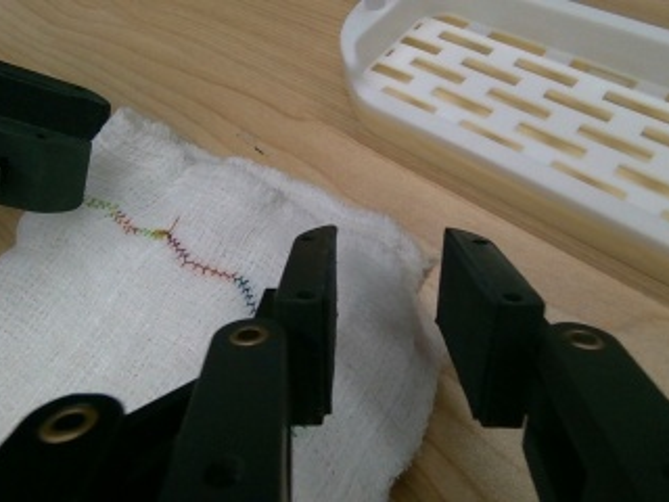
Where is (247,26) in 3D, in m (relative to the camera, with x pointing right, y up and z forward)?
(-0.041, 0.106, 0.215)

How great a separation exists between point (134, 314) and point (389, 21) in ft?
0.436

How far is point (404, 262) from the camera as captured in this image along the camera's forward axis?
0.443 feet

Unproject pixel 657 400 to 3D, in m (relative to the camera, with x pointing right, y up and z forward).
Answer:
(0.040, -0.019, 0.055)

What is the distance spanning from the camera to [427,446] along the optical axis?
0.358ft

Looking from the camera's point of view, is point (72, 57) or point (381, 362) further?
point (72, 57)

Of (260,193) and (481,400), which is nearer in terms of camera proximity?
(481,400)

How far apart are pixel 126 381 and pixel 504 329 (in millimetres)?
108

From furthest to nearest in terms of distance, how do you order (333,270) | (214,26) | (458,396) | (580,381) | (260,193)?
1. (214,26)
2. (260,193)
3. (458,396)
4. (333,270)
5. (580,381)

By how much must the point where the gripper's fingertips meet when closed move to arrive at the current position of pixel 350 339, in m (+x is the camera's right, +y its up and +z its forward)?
(-0.009, -0.018, 0.013)

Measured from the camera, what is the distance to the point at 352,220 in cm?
14.6

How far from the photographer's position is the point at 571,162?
131mm

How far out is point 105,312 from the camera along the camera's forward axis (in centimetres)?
14.4

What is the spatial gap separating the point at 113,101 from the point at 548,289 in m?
0.189

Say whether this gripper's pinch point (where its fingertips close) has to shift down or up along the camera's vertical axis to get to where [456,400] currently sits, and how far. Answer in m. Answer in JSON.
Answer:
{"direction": "down", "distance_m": 0.031}

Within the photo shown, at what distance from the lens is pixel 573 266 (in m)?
0.126

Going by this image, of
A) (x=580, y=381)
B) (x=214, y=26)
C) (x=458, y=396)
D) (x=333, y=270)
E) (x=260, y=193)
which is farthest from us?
(x=214, y=26)

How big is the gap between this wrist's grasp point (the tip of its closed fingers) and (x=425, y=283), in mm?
24

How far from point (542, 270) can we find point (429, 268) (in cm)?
3.2

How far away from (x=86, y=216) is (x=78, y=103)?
0.129ft

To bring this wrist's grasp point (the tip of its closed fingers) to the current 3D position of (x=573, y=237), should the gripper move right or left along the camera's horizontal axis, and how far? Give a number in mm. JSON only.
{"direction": "right", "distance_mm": 57}

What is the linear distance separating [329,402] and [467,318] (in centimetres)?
2.9

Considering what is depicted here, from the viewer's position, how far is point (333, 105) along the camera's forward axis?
177 millimetres

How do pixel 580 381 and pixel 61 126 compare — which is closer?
pixel 580 381

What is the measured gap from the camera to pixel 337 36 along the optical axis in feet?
0.654

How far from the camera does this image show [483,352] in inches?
2.95

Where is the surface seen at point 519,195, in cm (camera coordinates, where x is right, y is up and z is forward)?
(5.6, 1.7, 13.4)
